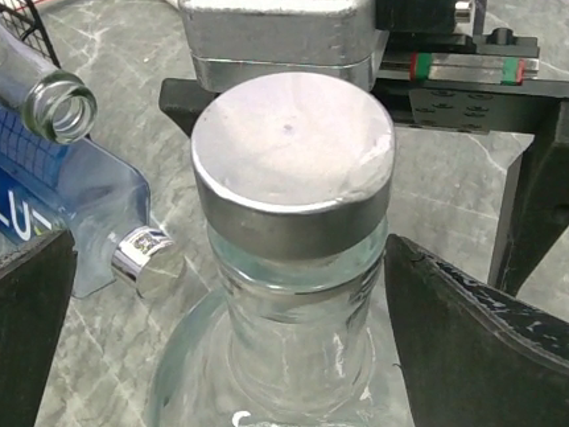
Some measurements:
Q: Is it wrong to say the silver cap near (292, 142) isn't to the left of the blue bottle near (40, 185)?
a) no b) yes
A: a)
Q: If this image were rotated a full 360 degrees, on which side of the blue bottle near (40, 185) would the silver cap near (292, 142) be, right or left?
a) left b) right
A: b)
